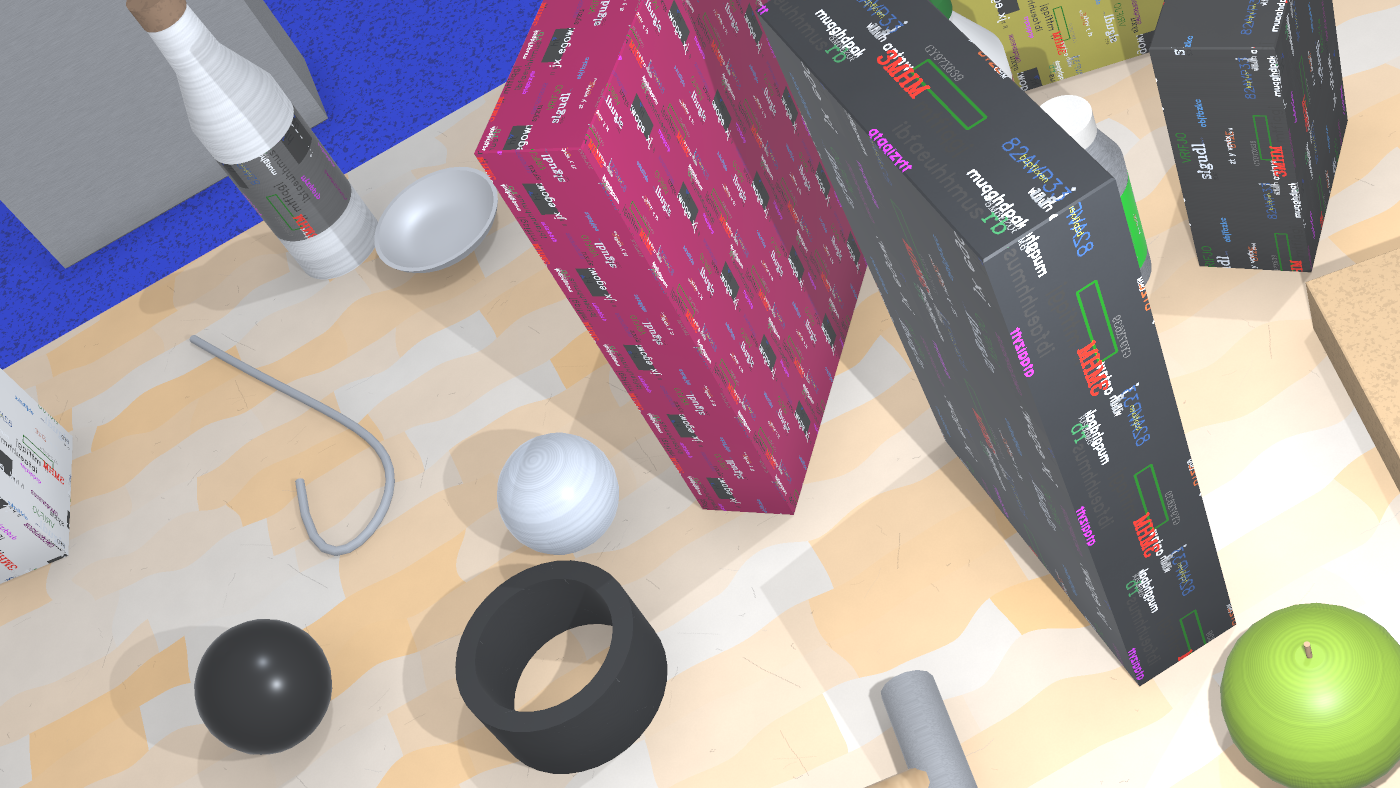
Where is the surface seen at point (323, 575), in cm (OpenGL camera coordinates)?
(-22.0, -10.6, -109.2)

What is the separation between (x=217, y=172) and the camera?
7.788 ft

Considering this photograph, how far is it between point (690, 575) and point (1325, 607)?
34.1 centimetres

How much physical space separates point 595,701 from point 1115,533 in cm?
27.7

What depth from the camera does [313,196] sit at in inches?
47.14

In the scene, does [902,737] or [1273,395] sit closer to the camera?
[902,737]

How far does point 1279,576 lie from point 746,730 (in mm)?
268

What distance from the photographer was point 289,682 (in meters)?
0.980

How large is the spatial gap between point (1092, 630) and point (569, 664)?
27.7 cm

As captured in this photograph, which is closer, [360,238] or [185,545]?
[185,545]

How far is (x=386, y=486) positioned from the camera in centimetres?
110.9

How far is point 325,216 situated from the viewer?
47.64 inches

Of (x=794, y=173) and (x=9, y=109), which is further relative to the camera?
(x=9, y=109)

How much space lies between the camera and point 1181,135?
921 millimetres

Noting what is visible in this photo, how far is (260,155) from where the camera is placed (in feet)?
3.808

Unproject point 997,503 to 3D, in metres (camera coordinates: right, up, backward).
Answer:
(0.151, -0.056, -0.948)

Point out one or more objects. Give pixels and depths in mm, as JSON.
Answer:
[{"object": "ball", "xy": [557, 493], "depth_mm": 987}, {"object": "box", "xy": [1014, 310], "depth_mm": 661}]

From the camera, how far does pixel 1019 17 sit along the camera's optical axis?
42.47 inches
